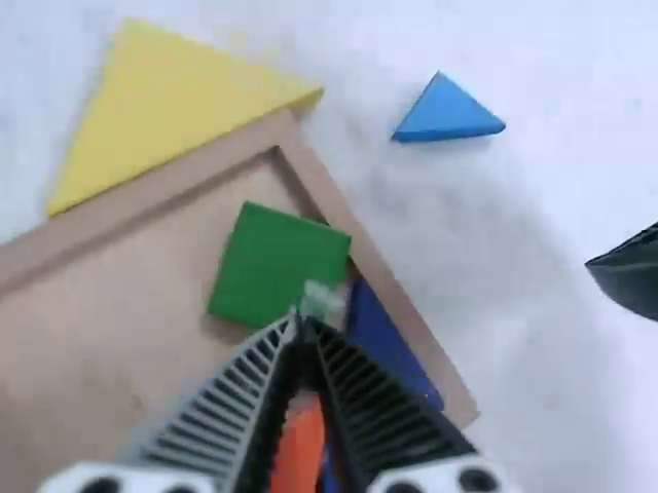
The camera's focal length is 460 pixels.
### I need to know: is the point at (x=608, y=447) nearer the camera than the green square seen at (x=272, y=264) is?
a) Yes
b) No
b)

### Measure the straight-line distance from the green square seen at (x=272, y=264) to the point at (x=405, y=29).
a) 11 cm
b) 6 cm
a)

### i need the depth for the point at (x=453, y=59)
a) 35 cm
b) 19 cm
b)

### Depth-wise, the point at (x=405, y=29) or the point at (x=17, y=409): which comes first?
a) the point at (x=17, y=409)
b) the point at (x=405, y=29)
a)

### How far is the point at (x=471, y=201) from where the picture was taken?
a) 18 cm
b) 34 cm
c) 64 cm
a)

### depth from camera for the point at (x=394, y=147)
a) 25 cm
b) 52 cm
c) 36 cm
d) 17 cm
d)

